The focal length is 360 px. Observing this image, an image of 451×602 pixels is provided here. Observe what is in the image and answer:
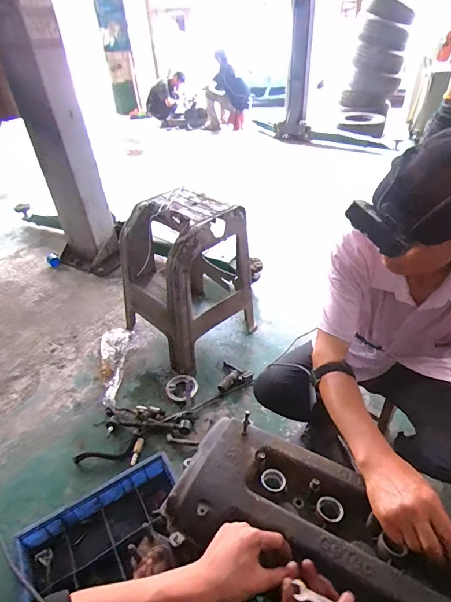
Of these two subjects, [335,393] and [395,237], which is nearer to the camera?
[395,237]

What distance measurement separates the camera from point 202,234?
3.977 feet

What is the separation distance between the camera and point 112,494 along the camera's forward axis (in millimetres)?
1037

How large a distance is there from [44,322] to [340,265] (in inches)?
54.26

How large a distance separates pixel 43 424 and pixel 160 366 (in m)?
0.478

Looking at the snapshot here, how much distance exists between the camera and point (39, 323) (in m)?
1.591

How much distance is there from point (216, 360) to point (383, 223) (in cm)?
109.7

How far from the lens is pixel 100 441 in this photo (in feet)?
3.929

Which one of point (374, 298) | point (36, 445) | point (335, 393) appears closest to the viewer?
point (335, 393)

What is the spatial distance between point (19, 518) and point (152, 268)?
92.1cm

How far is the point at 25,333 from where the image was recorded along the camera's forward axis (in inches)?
59.93

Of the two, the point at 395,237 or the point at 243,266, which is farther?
the point at 243,266

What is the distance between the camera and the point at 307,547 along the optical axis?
46.5 cm

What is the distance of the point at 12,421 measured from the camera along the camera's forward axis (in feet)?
4.168

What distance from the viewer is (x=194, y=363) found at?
4.672 ft

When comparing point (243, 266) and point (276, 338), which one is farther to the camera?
point (276, 338)

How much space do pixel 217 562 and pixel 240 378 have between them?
95.9 cm

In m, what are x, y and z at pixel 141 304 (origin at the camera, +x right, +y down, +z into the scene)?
(-0.343, 0.015, 1.461)

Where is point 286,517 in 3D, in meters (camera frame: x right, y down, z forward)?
(0.084, 0.297, 0.488)

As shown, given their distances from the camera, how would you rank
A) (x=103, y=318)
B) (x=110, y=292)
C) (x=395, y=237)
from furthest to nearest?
(x=110, y=292) > (x=103, y=318) > (x=395, y=237)

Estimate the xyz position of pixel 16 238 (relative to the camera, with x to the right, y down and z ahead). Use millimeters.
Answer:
(-1224, -364, 2086)

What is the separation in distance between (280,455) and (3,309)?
1.569 m

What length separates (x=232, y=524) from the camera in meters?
0.466
